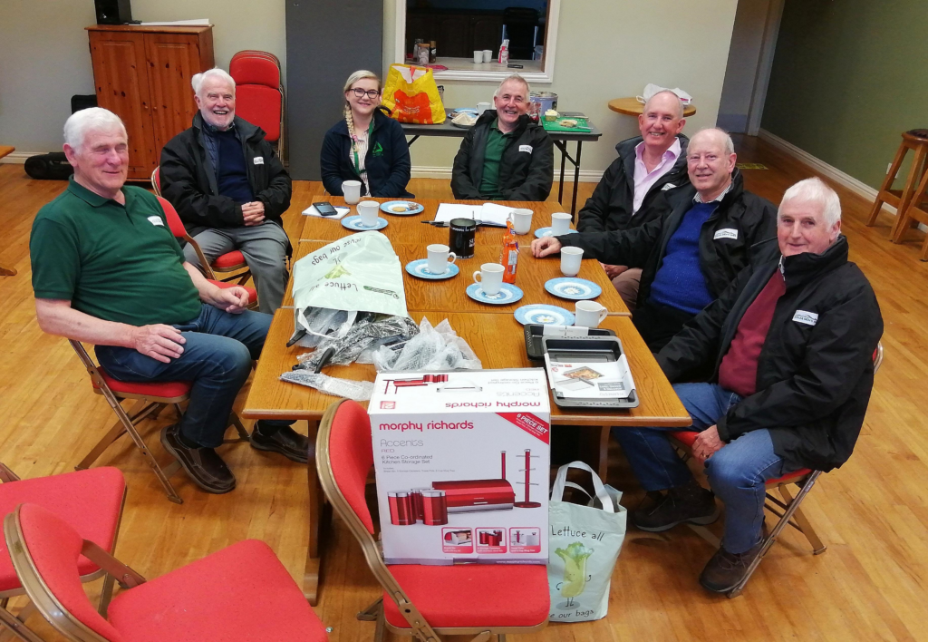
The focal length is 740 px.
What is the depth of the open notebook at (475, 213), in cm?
338.3
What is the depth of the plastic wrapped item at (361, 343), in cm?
212.7
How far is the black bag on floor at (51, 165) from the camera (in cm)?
592.2
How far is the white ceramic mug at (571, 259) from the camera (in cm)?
272.5
